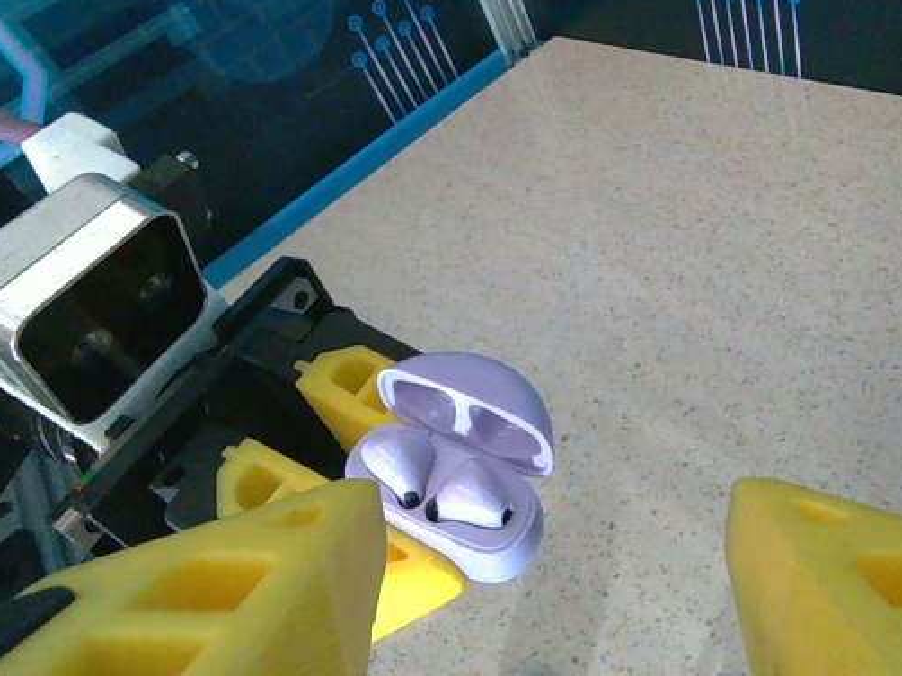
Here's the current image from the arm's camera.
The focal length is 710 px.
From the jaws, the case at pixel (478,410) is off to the left as seen in the photo.
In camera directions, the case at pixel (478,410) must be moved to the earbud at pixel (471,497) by 0.1 centimetres to the left, 1.6 centimetres down and 1.1 centimetres back.
